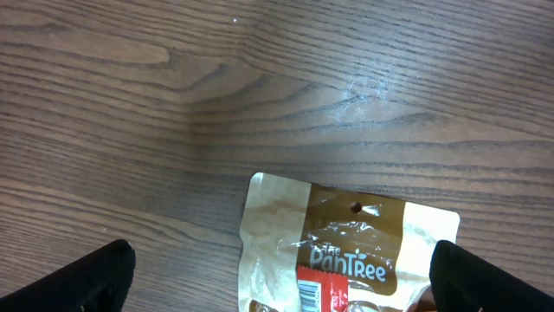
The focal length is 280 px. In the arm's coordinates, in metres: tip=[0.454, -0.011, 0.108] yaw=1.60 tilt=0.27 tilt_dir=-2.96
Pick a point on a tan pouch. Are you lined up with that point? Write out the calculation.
Tan pouch: pixel (364, 237)
Spot straight below the gripper: (283, 175)
Gap right in the picture ≈ 0.057 m
Gap up in the picture ≈ -0.040 m
Picture right, in the arm's axes = (cos(yaw), sin(yaw)) = (cos(1.60), sin(1.60)) = (-0.029, 1.000)
Picture up, in the arm's axes = (-sin(yaw), cos(yaw)) = (-1.000, -0.029)
Move = gap right × picture right + gap up × picture up = 0.057 × (-0.029, 1.000) + (-0.040) × (-1.000, -0.029) = (0.038, 0.058) m
Goal = tip + move = (0.454, -0.011) + (0.038, 0.058) = (0.492, 0.047) m
Distance to move = √(0.038² + 0.058²) = 0.069 m
Lined up (within 0.02 m)? 0.069 ≥ 0.02, so no
